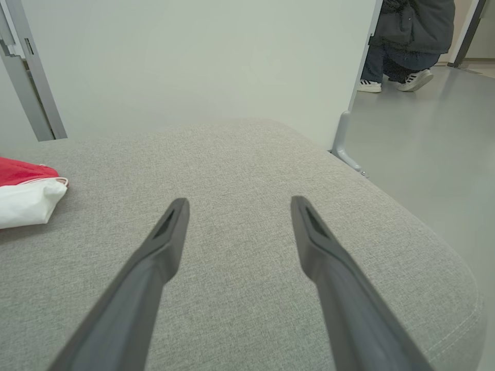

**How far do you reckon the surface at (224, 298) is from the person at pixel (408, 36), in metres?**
2.427

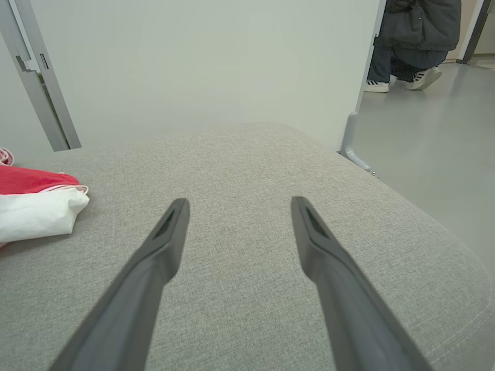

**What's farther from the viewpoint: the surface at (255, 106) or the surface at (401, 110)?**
surface at (401, 110)

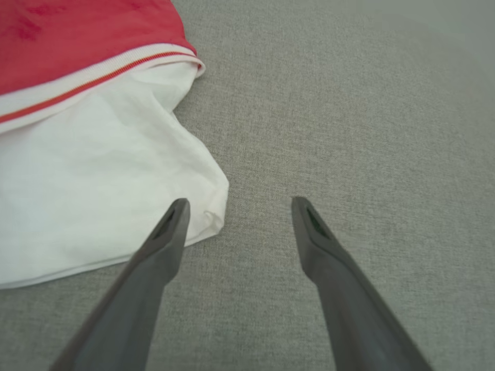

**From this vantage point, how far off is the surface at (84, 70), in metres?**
0.131

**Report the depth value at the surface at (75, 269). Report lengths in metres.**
0.105

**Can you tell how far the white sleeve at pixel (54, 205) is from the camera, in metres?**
0.106

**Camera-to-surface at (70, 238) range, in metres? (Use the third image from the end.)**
0.229

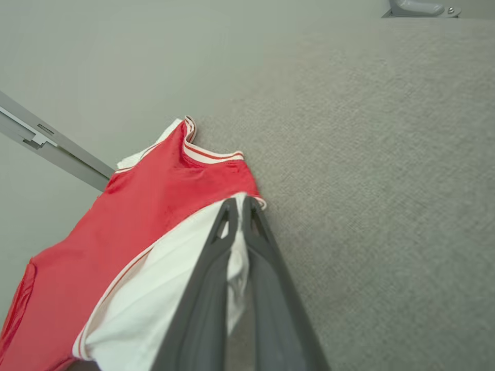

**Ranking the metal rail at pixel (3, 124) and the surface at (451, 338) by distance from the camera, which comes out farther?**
metal rail at pixel (3, 124)

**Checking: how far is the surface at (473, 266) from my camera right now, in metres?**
0.128

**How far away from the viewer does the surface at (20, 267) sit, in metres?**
0.707

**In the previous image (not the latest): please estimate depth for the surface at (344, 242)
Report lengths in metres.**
0.150

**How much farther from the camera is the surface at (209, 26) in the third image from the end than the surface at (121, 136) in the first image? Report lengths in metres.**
0.246

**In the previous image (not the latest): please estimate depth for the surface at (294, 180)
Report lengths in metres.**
0.156

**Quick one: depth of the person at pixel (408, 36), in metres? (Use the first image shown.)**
1.926

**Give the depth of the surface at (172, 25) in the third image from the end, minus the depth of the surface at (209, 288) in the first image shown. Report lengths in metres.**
0.434

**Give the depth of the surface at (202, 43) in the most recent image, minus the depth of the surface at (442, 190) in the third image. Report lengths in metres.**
0.432

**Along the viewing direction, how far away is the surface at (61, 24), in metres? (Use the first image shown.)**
0.546

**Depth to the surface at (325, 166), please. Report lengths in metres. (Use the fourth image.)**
0.203

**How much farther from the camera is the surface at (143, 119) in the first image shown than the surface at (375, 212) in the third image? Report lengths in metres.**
0.574

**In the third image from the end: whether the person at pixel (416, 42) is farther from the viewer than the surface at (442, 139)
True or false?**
true

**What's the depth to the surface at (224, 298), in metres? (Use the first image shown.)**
0.206

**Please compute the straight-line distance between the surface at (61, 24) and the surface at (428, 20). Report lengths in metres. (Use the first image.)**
2.266

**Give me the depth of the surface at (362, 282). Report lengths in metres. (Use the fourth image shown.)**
0.147

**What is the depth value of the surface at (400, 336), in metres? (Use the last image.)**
0.128

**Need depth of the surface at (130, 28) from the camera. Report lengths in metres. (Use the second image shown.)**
0.613

